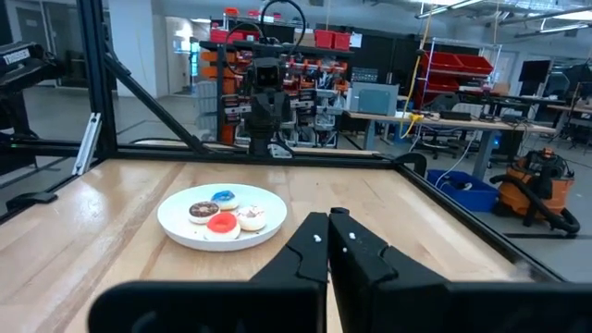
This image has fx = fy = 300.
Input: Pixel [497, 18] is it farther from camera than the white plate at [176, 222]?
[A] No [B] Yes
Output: B
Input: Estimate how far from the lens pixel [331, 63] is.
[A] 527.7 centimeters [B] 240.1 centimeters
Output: B
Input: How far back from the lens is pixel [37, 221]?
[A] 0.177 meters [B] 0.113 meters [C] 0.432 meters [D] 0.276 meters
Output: C
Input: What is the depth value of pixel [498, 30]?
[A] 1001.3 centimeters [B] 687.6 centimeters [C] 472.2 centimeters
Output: C
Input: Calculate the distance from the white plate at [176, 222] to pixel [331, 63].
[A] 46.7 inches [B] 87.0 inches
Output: B
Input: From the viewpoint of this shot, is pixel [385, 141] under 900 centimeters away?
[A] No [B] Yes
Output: B
